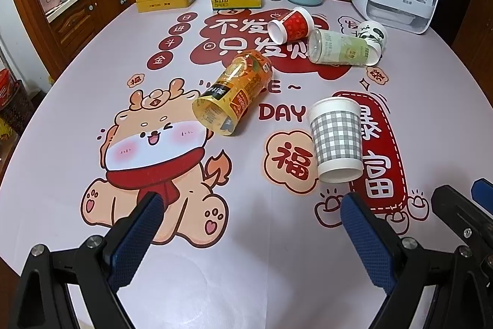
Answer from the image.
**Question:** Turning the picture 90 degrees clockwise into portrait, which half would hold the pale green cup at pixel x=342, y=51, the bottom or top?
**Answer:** bottom

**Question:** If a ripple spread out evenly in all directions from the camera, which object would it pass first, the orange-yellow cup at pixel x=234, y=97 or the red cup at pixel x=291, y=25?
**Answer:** the orange-yellow cup

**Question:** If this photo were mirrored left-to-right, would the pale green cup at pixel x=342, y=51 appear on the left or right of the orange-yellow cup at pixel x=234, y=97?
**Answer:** left

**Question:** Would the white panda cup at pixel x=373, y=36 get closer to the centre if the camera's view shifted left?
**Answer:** no

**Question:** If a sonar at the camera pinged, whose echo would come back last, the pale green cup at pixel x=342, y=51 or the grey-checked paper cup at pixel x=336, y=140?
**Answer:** the pale green cup

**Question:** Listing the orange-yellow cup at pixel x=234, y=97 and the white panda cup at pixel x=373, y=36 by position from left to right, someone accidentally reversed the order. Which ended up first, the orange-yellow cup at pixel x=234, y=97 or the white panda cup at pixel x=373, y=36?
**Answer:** the white panda cup

